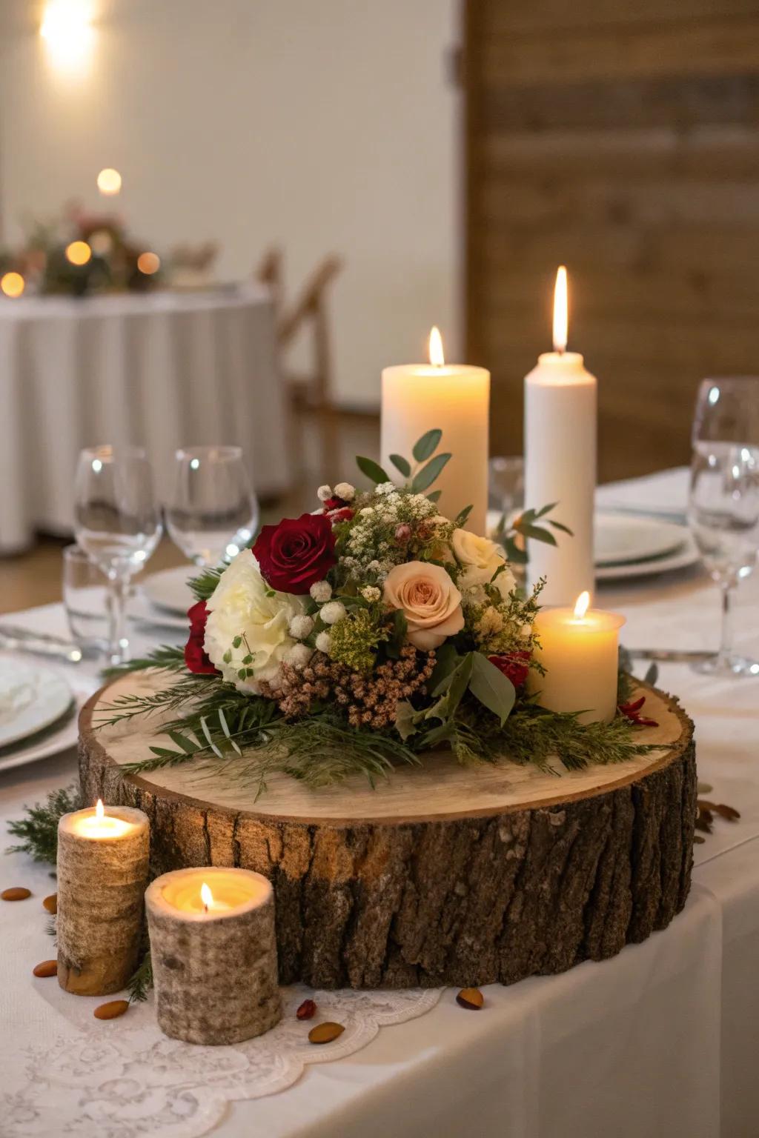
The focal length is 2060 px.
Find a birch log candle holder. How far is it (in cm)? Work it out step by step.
Location: (100, 897)
Opposite edges: (93, 995), (112, 806)
Size in the image = sqrt((112 - 93)^2 + (995 - 806)^2) = 190 px
Real size ≈ 11.7 cm
Distance = focal length * real size / size in the image = 2060 * 11.7 / 190 = 126.9 cm
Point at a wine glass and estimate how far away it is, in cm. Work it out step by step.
Location: (115, 526)
Opposite edges: (113, 446), (122, 662)
Size in the image = sqrt((122 - 113)^2 + (662 - 446)^2) = 216 px
Real size ≈ 18.5 cm
Distance = focal length * real size / size in the image = 2060 * 18.5 / 216 = 176.4 cm
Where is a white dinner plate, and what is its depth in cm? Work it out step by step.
Location: (652, 564)
Opposite edges: (595, 579), (699, 553)
Size in the image = sqrt((699 - 595)^2 + (579 - 553)^2) = 107 px
Real size ≈ 10.3 cm
Distance = focal length * real size / size in the image = 2060 * 10.3 / 107 = 198.3 cm
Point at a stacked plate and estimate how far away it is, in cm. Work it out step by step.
Location: (640, 547)
Opposite edges: (595, 545), (695, 547)
Size in the image = sqrt((695 - 595)^2 + (547 - 545)^2) = 100 px
Real size ≈ 9.9 cm
Distance = focal length * real size / size in the image = 2060 * 9.9 / 100 = 203.9 cm
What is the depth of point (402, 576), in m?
1.331
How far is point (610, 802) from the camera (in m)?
1.296
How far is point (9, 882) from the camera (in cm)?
139.7
